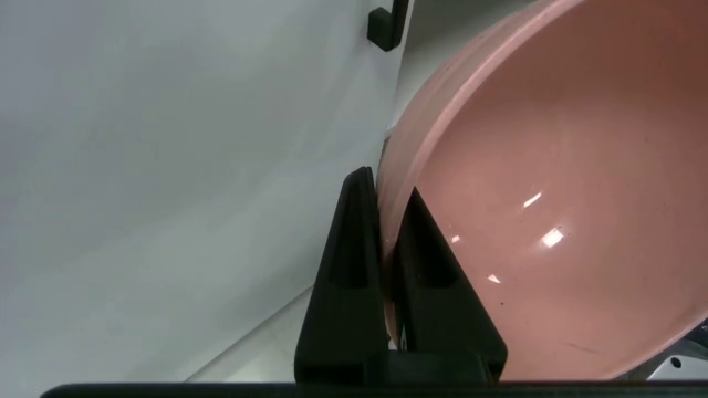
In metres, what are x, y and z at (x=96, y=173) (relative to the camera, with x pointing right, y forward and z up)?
(-0.126, 0.177, 0.016)

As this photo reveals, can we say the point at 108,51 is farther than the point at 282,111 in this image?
No

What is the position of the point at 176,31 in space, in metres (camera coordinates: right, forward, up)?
(-0.076, 0.155, 0.074)

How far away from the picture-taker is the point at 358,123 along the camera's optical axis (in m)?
0.320

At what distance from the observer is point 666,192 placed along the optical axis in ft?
0.502

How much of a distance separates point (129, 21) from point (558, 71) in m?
0.163

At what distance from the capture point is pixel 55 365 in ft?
0.890

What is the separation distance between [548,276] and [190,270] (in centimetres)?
25.9

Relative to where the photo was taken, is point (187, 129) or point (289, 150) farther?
point (289, 150)

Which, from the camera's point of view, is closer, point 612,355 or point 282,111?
point 612,355

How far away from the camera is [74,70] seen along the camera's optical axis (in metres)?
0.139

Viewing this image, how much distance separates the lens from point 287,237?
0.384m

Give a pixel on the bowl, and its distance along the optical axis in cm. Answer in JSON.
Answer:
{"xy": [554, 188], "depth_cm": 16.7}

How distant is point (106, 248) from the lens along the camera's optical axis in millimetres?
218

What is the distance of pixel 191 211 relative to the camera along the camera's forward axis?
247 mm

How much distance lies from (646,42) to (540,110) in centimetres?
3.8

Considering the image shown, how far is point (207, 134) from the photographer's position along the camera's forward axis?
208mm

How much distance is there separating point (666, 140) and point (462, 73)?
0.370ft
